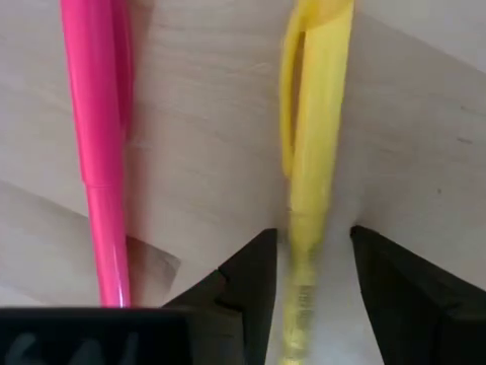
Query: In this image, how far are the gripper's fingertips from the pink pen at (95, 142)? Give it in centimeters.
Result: 7.4 centimeters
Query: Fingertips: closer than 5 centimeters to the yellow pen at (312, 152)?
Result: yes
